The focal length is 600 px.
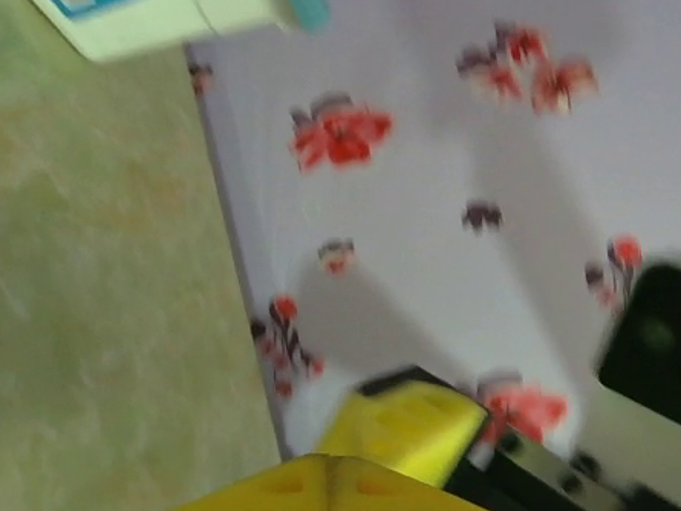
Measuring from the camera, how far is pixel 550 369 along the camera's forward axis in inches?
25.43

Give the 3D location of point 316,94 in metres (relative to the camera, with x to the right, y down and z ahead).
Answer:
(-0.029, -0.186, 0.694)

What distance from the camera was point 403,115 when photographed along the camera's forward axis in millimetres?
675

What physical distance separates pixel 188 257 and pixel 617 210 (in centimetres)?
43.9

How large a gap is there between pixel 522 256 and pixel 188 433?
39.4 centimetres

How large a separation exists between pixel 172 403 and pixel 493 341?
0.363 m

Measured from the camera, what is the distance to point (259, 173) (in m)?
0.705

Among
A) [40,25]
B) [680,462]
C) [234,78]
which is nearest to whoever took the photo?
[680,462]

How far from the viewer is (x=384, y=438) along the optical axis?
5.37 inches

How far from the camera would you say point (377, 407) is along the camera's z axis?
14.8 centimetres

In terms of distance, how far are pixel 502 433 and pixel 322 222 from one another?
51.3 centimetres

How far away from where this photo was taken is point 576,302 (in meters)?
0.642

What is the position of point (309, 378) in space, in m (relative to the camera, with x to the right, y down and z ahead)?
(-0.036, 0.142, 0.692)

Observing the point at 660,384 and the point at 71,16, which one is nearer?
the point at 660,384

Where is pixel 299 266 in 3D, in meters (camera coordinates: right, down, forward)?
(-0.048, 0.013, 0.696)

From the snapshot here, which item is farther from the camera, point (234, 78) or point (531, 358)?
point (234, 78)

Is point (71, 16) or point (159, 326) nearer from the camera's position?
point (71, 16)

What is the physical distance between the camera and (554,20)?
645 millimetres

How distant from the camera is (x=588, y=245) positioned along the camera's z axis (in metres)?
0.640

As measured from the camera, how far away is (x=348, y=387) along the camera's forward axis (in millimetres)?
686

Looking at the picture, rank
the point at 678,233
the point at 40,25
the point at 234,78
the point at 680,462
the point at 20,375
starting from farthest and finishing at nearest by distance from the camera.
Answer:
the point at 234,78
the point at 678,233
the point at 40,25
the point at 20,375
the point at 680,462

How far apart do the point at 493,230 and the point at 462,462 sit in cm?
49.9

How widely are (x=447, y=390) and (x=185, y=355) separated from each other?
0.345 meters
